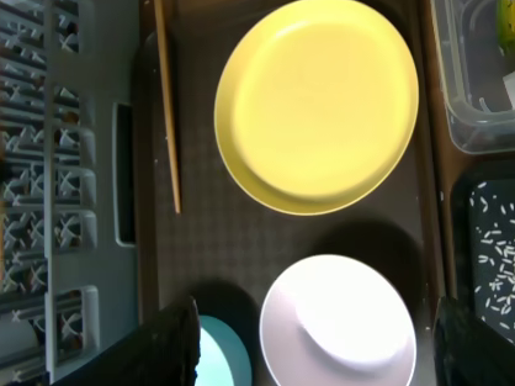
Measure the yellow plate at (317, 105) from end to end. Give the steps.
Real span ≈ 18.5 cm
Edge pixels: (266, 205), (365, 6)
Span in the image = sqrt((365 - 266)^2 + (205 - 6)^2) = 222 px
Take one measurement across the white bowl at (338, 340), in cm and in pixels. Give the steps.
Real span ≈ 11.7 cm
Edge pixels: (260, 331), (413, 331)
Span in the image = 413 - 260 = 153 px
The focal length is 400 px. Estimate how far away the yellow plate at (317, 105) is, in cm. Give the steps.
Depth = focal length * real span / span in the image = 400 * 18.5 / 222 = 33.3 cm
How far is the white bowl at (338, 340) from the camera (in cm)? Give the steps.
Depth = focal length * real span / span in the image = 400 * 11.7 / 153 = 30.6 cm
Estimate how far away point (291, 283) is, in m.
0.32
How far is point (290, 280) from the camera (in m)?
0.31
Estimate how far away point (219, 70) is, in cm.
39.9
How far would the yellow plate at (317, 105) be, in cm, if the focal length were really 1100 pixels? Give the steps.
Depth = focal length * real span / span in the image = 1100 * 18.5 / 222 = 91.7 cm
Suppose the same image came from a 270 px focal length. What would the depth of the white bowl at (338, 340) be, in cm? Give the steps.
Depth = focal length * real span / span in the image = 270 * 11.7 / 153 = 20.6 cm
